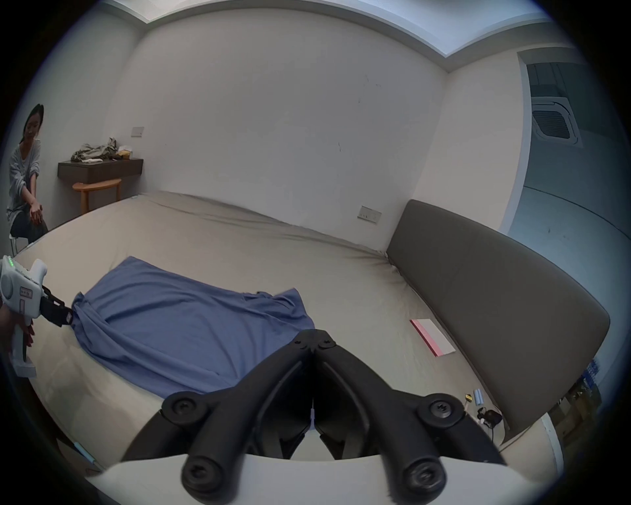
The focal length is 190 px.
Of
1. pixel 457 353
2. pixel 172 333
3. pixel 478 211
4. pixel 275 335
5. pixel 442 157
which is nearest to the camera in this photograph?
pixel 172 333

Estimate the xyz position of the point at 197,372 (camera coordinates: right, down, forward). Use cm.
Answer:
(-24.0, 24.2, 27.9)

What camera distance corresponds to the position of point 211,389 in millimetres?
261

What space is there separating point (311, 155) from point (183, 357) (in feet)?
4.246

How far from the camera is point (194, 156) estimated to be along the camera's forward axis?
1.103 m

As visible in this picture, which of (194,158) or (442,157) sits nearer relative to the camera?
(442,157)

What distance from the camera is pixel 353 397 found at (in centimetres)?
5.4

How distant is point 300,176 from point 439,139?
113.0 cm

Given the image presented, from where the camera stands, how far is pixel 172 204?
979 millimetres

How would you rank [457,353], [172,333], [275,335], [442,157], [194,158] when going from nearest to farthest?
[172,333], [275,335], [457,353], [442,157], [194,158]

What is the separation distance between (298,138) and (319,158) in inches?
8.18

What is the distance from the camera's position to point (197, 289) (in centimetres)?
47.8

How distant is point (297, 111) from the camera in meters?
1.046

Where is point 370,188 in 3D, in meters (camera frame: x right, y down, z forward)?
(0.405, -0.476, 1.299)

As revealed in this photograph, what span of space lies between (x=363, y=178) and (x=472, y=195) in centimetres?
75.7

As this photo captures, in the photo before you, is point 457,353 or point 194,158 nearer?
point 457,353

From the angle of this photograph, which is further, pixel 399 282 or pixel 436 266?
pixel 399 282

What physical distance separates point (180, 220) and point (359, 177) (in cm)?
119.1

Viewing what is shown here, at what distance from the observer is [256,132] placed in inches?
42.88

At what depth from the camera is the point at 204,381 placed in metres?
0.269

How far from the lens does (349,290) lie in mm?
783

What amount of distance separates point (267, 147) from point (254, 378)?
1368 millimetres

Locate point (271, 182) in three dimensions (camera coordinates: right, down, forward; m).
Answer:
(-0.313, -0.502, 1.243)
